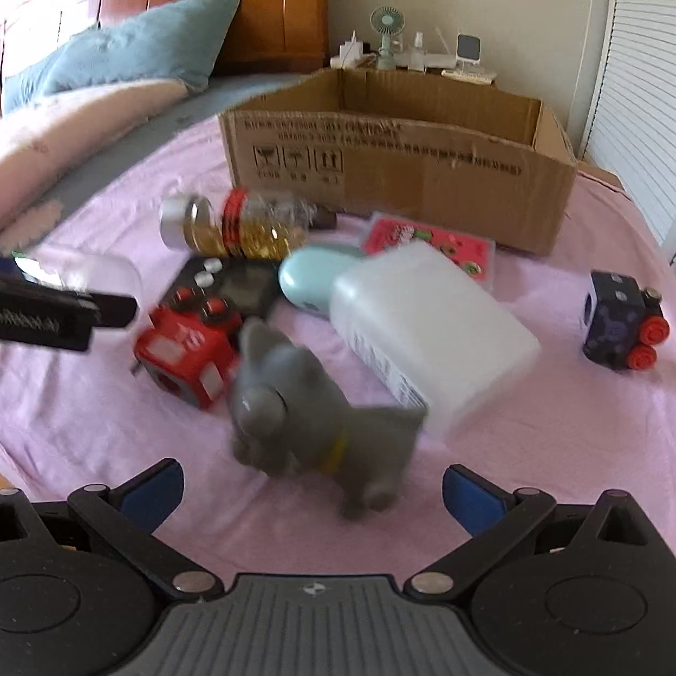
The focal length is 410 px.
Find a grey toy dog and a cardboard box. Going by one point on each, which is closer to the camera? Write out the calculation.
Grey toy dog: at (296, 421), depth ≈ 12.8 cm
Cardboard box: at (476, 160), depth ≈ 21.0 cm
Comparison: 12.8 < 21.0
Closer: grey toy dog
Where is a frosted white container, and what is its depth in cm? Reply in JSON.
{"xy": [446, 348], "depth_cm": 15.5}
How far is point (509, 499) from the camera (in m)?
0.09
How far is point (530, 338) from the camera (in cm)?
15.6
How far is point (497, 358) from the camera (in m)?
0.15
